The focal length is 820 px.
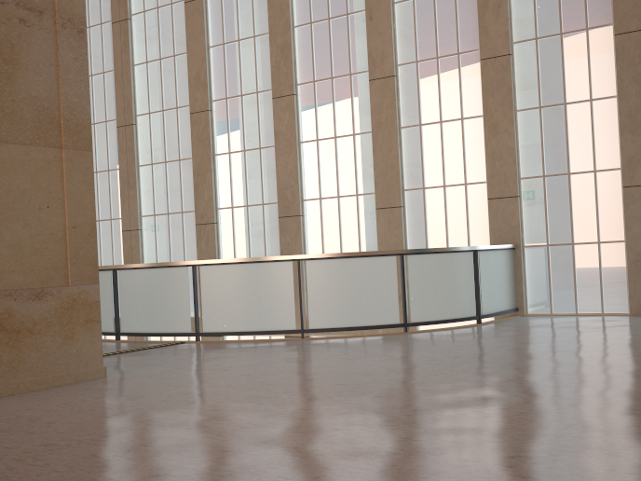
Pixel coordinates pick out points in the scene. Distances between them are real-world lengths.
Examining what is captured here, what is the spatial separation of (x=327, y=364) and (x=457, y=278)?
5.86m

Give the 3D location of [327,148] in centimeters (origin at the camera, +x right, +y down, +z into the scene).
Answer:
(20, -260, 2342)

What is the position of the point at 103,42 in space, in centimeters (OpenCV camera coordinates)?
(-739, -676, 2854)

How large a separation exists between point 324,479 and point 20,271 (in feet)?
23.7

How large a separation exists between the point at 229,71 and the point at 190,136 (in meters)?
2.50

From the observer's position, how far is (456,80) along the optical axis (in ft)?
69.4

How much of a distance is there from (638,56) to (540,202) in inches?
158

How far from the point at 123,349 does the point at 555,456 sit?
12.4 metres

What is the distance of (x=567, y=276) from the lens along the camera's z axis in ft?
64.2

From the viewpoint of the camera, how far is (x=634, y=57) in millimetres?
18516

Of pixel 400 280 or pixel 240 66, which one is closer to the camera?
pixel 400 280

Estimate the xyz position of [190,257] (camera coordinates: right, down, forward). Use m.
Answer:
(-4.13, 0.55, 26.41)

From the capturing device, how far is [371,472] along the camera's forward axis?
6.32m

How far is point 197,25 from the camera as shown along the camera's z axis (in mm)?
25938

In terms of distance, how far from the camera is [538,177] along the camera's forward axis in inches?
784

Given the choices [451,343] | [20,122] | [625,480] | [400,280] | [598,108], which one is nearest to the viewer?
[625,480]

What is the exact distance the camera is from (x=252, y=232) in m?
25.0

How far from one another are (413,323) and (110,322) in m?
7.18

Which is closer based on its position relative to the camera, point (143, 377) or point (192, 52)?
point (143, 377)

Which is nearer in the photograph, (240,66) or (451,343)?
(451,343)

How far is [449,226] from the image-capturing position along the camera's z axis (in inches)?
838

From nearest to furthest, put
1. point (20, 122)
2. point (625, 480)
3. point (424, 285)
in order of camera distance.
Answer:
point (625, 480)
point (20, 122)
point (424, 285)

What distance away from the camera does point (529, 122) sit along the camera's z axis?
65.8 ft
